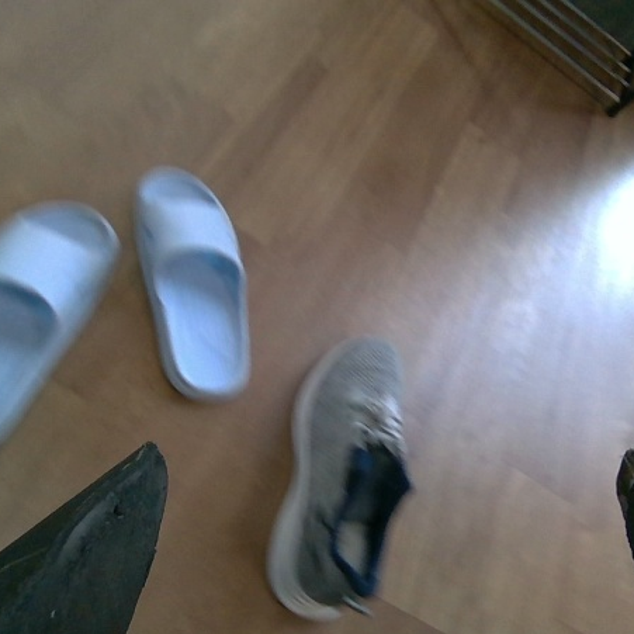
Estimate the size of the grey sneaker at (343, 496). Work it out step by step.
Real span ≈ 26.2 cm
Edges: (322, 619), (372, 337)
Apparent span = √((372 − 322)² + (619 − 337)²) = 286 px
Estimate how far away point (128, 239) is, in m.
0.547
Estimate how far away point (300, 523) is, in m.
0.491
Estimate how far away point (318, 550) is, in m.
0.459
